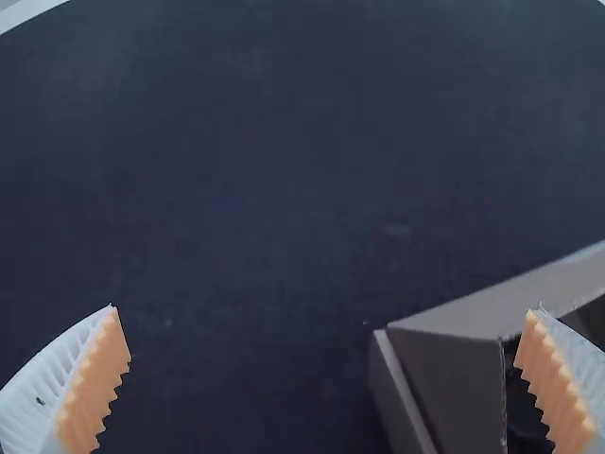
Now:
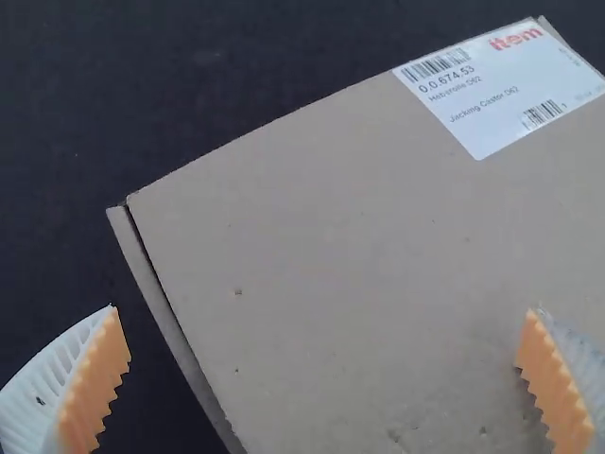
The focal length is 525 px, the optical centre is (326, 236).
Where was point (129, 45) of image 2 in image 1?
[335, 206]
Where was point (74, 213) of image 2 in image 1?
[288, 327]
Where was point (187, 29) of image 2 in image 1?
[382, 204]
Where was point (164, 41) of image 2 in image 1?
[365, 210]
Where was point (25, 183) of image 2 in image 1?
[243, 294]
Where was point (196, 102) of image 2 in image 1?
[389, 265]
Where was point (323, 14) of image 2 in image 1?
[481, 211]
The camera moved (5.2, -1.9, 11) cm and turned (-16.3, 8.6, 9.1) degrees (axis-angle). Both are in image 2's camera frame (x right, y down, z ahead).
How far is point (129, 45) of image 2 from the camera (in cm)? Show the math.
In image 1: (335, 206)
Lens distortion: too large to triangulate
Depth ≈ 27.0 cm
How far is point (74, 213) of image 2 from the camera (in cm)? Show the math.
In image 1: (288, 327)
Lens distortion: too large to triangulate
Depth ≈ 23.6 cm
